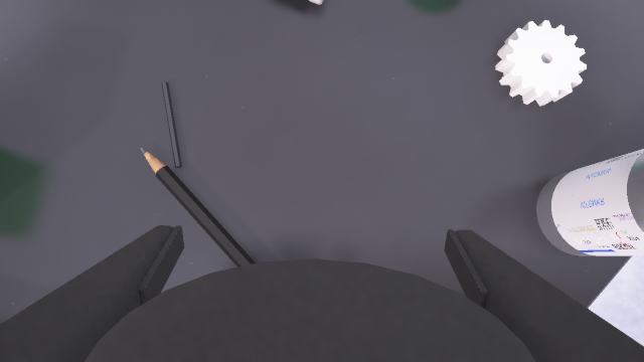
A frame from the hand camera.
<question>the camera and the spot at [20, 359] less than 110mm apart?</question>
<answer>Yes.</answer>
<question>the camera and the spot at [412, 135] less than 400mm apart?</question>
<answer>Yes.</answer>
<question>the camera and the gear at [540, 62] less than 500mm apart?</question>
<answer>Yes.</answer>
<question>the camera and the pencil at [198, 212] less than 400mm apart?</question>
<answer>Yes.</answer>
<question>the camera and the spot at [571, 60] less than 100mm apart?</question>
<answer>No.</answer>
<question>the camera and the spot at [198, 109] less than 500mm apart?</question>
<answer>Yes.</answer>
